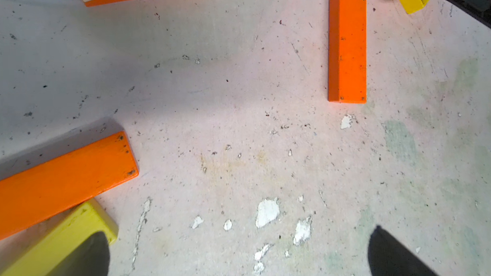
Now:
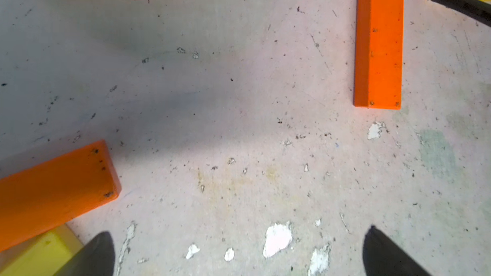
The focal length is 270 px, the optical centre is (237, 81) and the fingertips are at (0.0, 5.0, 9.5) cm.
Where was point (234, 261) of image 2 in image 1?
[231, 230]
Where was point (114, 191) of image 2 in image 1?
[135, 170]
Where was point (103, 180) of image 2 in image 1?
[127, 160]
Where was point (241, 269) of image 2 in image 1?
[238, 237]
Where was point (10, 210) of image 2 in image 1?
[54, 185]
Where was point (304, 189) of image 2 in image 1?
[288, 171]
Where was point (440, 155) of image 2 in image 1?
[402, 142]
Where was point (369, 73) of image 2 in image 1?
[339, 74]
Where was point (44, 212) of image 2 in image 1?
[81, 186]
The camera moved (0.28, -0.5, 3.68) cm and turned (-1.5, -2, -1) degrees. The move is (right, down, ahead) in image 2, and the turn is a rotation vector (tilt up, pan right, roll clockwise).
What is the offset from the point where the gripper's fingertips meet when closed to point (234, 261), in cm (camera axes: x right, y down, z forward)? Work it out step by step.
Match in image 1: (231, 230)
Lens distortion: small
With the camera's turn undone = (231, 230) rotated by (1.5, 2, 1) degrees = (238, 221)
Shift in y = 221 − 261 = -40 px
Pixels from centre = 221 − 81 = 140 px
Depth = (focal length × move down − pixels from centre × move ahead) / shift = (270 × (-0.5) − 140 × 3.68) / (-40) = (-135 − 515.2) / (-40) = -650.2 / (-40) = 16.3 cm
Right of the camera ≈ -0.2 cm
Down from the camera ≈ 10.1 cm
Offset = (right, down, depth) − fingertips = (-0.2, 10.1, 16.3) − (0.0, 5.0, 9.5) = (-0.2, 5.1, 6.8) cm
Would closing now pinch that exact spot? no
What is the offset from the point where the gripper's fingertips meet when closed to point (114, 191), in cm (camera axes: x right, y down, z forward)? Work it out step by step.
Match in image 1: (135, 170)
Lens distortion: small
With the camera's turn undone = (135, 170) rotated by (1.5, 2, 1) degrees = (145, 160)
Shift in x = 145 − 114 = 31 px
Pixels from centre = 145 − 237 = -92 px
Depth = (focal length × move right − pixels from centre × move ahead) / shift = (270 × 0.28 − (-92) × 3.68) / 31 = (75.6 − (-338.56)) / 31 = 414.16 / 31 = 13.4 cm
Right of the camera ≈ -6.1 cm
Down from the camera ≈ 5.1 cm
Offset = (right, down, depth) − fingertips = (-6.1, 5.1, 13.4) − (0.0, 5.0, 9.5) = (-6.1, 0.1, 3.9) cm
Would closing now pinch that exact spot? no
